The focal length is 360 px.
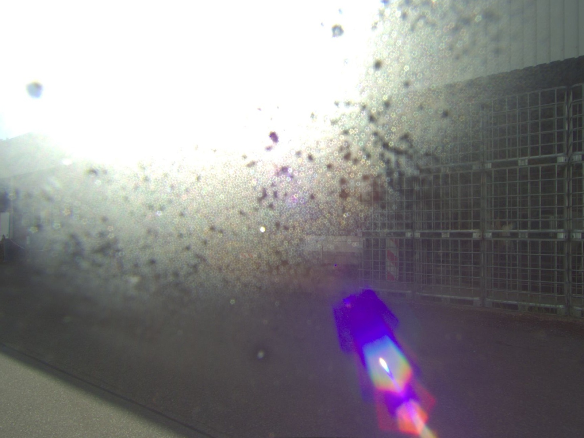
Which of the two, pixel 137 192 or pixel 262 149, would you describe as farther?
pixel 137 192

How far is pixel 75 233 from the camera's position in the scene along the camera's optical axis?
53.7 feet

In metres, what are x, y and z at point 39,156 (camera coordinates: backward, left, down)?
(-16.68, 11.17, -2.69)

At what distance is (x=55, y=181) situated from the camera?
26672 mm

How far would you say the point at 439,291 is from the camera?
22.7ft

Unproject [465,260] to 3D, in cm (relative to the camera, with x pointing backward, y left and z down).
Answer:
(-699, -348, 80)

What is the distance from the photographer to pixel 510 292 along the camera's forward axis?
676 cm

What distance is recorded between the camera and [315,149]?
16.6m

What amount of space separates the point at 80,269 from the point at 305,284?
8.79 metres

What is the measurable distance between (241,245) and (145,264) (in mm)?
4025

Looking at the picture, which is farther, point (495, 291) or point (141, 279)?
point (141, 279)

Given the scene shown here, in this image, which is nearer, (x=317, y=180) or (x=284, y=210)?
(x=284, y=210)

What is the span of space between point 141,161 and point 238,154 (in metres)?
6.71

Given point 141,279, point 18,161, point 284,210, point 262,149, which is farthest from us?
point 18,161

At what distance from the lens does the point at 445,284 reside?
772 centimetres

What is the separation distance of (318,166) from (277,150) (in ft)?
10.4

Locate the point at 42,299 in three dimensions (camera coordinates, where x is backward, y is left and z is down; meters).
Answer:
(-7.77, 5.17, 1.61)

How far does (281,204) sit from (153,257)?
5358 mm

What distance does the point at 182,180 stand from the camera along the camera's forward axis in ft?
85.8

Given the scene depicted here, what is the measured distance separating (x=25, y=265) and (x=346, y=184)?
16970 millimetres

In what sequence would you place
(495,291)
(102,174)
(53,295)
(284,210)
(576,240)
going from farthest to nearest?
(102,174) → (284,210) → (53,295) → (495,291) → (576,240)

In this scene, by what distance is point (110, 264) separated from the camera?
1431 centimetres

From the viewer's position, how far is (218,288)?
864cm
